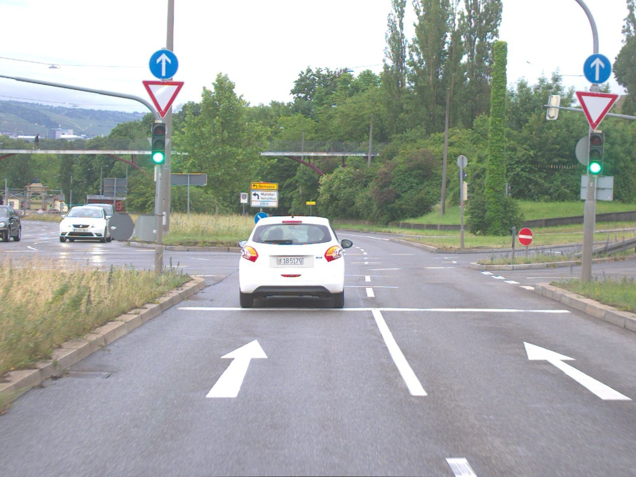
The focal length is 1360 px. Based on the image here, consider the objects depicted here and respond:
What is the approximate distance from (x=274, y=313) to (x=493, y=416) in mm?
10287

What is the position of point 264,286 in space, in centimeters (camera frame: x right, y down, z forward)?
(-81, 72, 2059)

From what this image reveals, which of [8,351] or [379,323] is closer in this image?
[8,351]

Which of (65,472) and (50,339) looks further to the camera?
(50,339)

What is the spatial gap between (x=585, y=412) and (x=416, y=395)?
4.97ft

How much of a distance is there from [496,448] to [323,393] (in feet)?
9.66

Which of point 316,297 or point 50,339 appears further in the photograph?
point 316,297

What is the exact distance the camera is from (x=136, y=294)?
781 inches

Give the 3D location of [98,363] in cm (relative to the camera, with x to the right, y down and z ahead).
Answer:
(-222, 126, 1374)

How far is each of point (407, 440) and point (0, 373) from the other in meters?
3.72

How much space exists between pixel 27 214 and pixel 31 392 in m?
41.3

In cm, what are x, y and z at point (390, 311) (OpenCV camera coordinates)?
(111, 112, 2095)

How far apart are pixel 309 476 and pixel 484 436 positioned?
6.05ft

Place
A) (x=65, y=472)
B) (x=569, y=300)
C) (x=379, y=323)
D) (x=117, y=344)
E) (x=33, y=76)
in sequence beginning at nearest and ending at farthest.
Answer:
(x=65, y=472), (x=117, y=344), (x=379, y=323), (x=569, y=300), (x=33, y=76)

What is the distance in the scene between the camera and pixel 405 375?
1307cm

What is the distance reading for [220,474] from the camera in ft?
26.1

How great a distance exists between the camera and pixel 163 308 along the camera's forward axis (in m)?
19.7

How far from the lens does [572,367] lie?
13.7 meters

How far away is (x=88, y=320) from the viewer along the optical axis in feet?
50.5

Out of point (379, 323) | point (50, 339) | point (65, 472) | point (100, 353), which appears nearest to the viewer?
point (65, 472)

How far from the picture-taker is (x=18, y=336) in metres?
12.3

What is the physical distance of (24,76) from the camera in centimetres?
4803

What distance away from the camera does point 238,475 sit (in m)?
8.06
